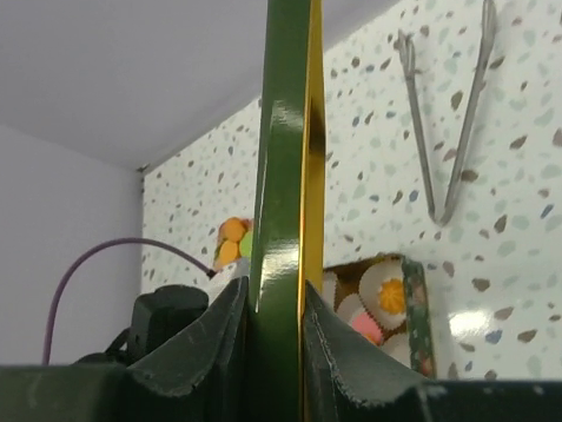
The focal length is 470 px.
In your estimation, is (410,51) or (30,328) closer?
(410,51)

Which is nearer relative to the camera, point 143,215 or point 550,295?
point 550,295

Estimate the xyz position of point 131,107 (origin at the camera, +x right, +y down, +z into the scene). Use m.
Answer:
(-0.289, -0.198, 0.900)

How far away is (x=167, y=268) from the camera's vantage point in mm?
916

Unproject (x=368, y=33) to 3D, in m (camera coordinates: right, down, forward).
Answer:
(0.130, -0.264, 0.706)

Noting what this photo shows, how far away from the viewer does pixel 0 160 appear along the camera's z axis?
896 mm

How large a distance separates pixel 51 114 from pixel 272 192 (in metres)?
0.92

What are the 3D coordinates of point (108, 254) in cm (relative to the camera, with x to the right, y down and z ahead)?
(-37.6, 9.4, 100.3)

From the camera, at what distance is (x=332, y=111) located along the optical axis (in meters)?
0.71

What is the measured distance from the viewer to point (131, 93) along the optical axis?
33.99 inches

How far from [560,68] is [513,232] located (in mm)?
183

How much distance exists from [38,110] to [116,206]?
0.27m

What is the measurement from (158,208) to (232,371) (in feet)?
3.13

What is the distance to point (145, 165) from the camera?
1.10 m

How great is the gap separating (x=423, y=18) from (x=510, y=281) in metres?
0.38

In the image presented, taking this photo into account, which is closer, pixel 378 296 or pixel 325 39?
pixel 378 296

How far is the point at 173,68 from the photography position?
0.81 m

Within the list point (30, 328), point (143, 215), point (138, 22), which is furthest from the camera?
point (143, 215)

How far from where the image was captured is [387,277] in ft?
1.81

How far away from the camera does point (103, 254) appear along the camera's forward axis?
0.99 m

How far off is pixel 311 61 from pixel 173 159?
893mm

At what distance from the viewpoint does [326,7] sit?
71.9 cm

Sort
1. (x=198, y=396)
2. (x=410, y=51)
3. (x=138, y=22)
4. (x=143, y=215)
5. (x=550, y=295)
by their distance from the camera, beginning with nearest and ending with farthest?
(x=198, y=396) → (x=550, y=295) → (x=410, y=51) → (x=138, y=22) → (x=143, y=215)
